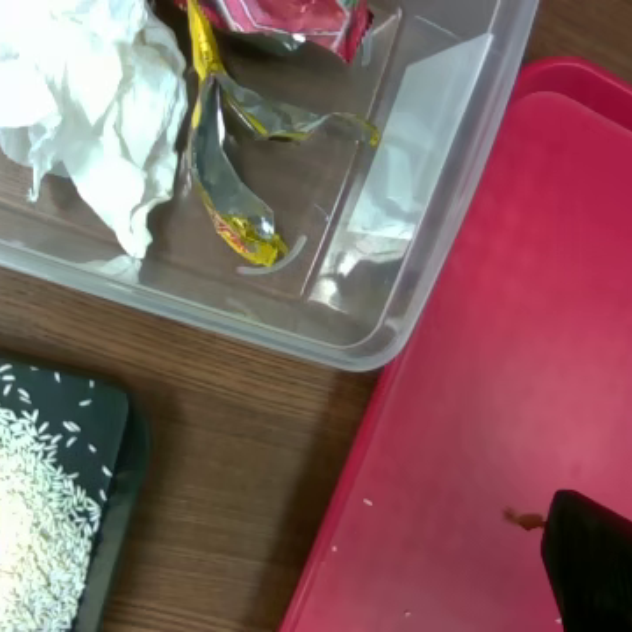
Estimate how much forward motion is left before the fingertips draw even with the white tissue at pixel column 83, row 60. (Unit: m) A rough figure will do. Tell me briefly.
Roughly 0.18 metres.
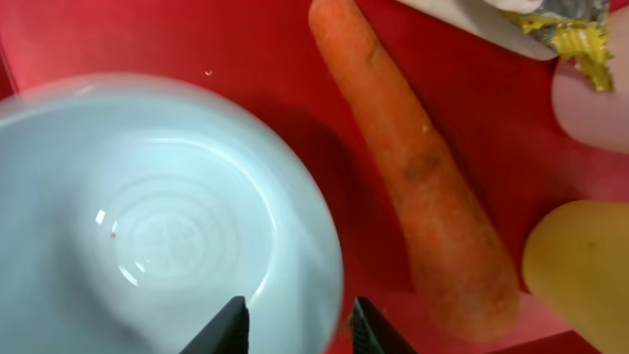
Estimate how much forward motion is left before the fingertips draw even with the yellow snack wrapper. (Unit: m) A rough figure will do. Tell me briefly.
Roughly 0.05 metres.
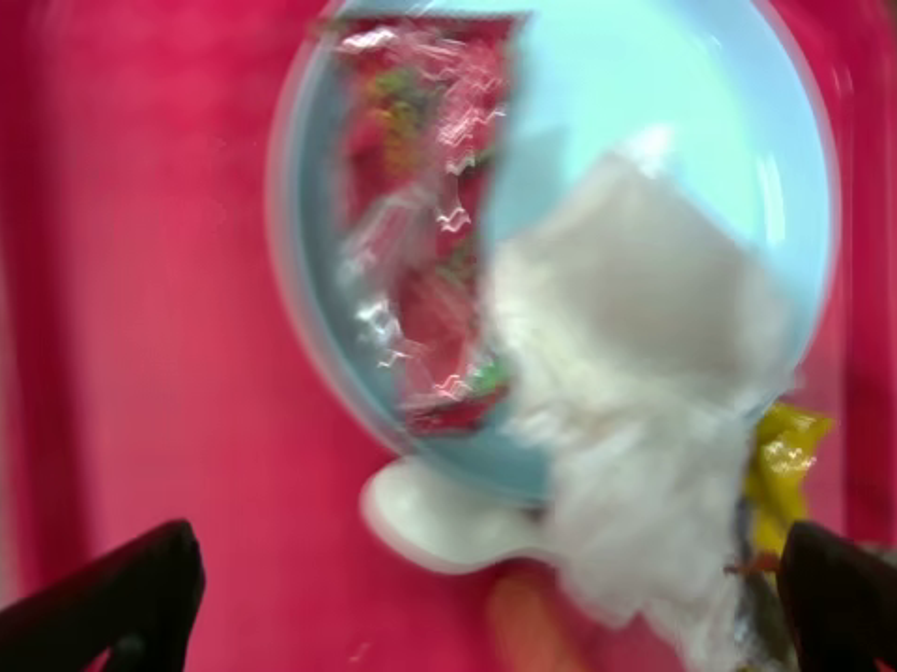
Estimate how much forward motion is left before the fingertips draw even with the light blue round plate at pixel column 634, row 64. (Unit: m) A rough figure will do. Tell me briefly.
Roughly 0.16 metres.
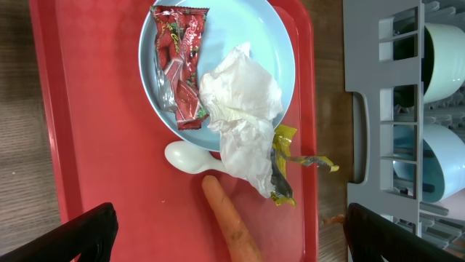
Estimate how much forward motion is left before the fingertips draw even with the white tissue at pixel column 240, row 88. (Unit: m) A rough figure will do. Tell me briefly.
Roughly 0.15 metres.
